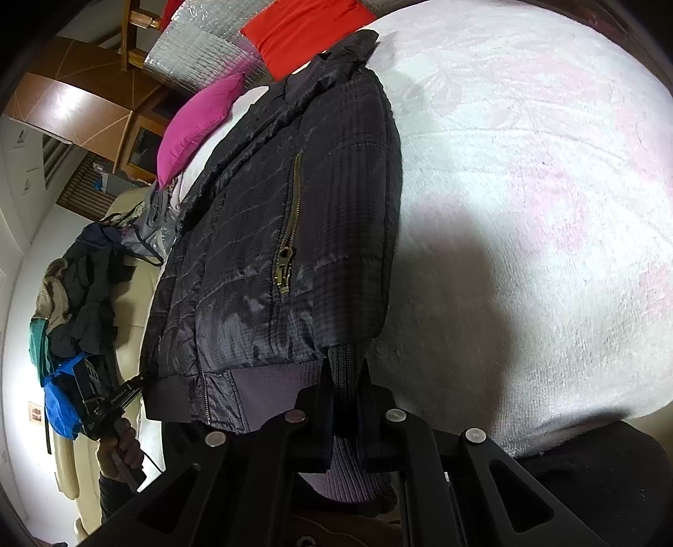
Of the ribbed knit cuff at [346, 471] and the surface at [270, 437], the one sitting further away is the ribbed knit cuff at [346, 471].
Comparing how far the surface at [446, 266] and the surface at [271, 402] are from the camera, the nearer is the surface at [446, 266].
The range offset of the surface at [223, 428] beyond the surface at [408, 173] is 2.3 in.
